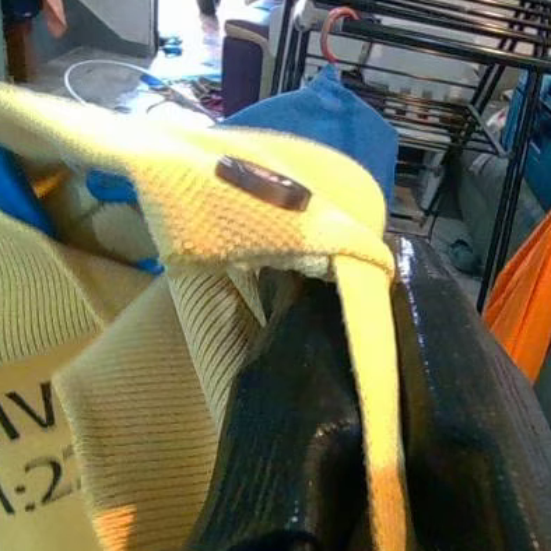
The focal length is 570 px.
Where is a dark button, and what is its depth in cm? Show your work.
Position in the image: (262, 183)
Opposite edges: (217, 164), (308, 203)
Span in the image = √((308 - 217)² + (203 - 164)²) = 99 px
True span ≈ 1.1 cm
Depth = focal length × true span / span in the image = 570 × 1.1 / 99 = 6.3 cm
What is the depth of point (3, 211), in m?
0.11
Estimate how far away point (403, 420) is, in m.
0.06
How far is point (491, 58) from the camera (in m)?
0.77
